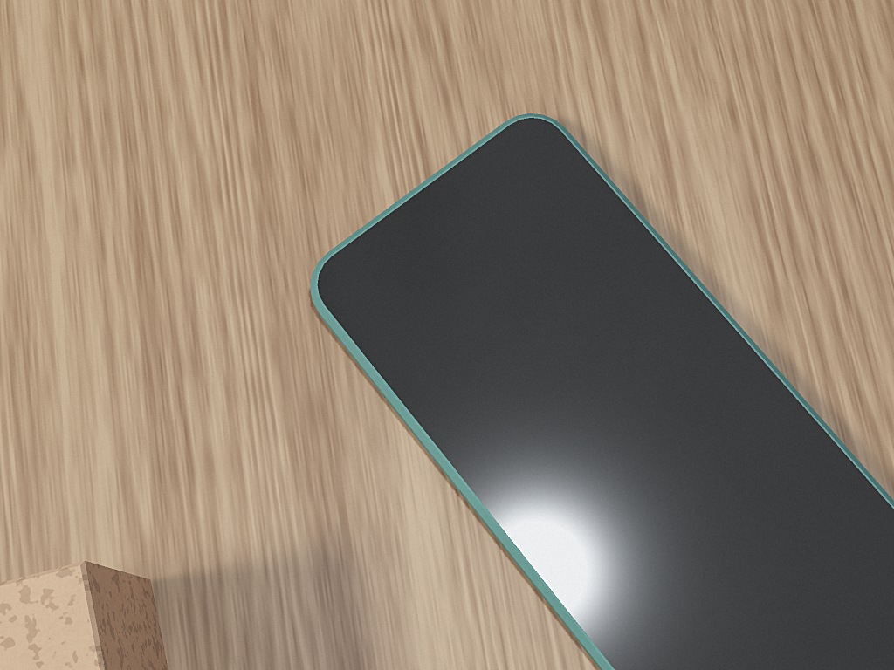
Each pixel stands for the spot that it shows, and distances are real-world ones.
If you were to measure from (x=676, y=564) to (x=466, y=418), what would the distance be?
59mm

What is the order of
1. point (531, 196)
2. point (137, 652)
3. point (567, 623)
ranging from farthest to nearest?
1. point (531, 196)
2. point (567, 623)
3. point (137, 652)

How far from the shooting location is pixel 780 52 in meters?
0.330

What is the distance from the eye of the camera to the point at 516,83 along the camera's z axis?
0.328 metres

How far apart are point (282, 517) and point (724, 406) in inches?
4.26

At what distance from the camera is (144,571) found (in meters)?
0.296

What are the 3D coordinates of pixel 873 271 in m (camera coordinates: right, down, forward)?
(0.107, -0.016, 0.314)

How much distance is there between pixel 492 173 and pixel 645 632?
116 mm

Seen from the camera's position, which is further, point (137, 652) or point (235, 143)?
point (235, 143)

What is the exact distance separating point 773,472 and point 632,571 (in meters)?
0.041

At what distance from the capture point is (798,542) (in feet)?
0.948

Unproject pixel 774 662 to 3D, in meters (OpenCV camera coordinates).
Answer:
(0.074, 0.074, 0.282)

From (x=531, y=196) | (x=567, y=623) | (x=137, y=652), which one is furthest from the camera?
(x=531, y=196)

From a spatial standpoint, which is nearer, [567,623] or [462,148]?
[567,623]

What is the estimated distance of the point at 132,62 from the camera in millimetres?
330

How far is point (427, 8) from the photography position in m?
0.334

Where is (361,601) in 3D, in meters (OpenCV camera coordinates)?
(-0.020, 0.062, 0.294)

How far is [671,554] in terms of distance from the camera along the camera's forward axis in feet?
0.946

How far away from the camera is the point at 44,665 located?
23.7 centimetres

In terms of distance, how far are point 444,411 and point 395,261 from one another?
3.9cm

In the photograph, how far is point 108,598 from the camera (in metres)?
0.253

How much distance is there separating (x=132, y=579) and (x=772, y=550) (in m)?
0.145
